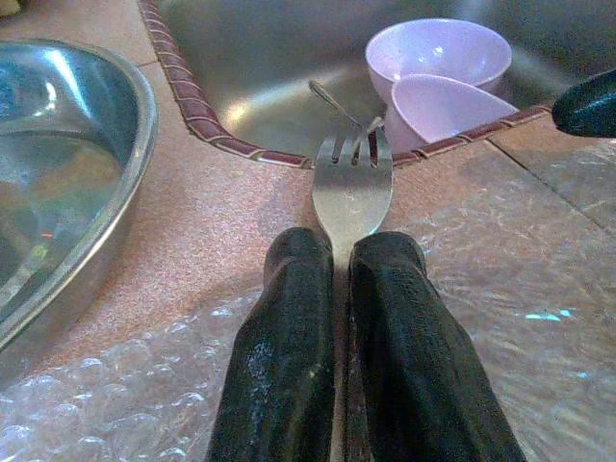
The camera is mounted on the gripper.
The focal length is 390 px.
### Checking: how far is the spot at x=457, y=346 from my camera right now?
62 mm.

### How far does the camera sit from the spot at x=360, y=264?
89 mm.

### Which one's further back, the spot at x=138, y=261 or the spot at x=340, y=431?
The spot at x=138, y=261.

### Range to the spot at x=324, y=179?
120 mm.

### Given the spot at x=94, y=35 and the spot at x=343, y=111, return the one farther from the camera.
The spot at x=343, y=111.

